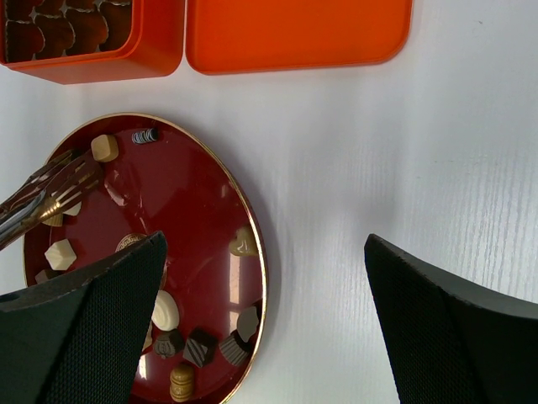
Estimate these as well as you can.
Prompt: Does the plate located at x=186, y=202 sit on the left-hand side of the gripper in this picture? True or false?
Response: true

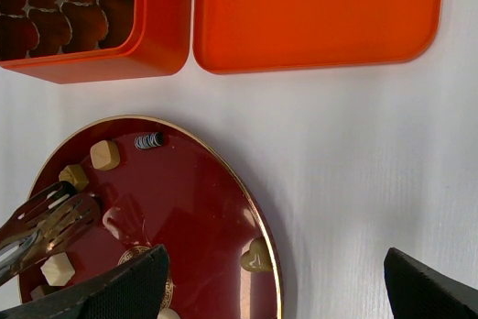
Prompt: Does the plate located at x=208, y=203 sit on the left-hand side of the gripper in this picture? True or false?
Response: true

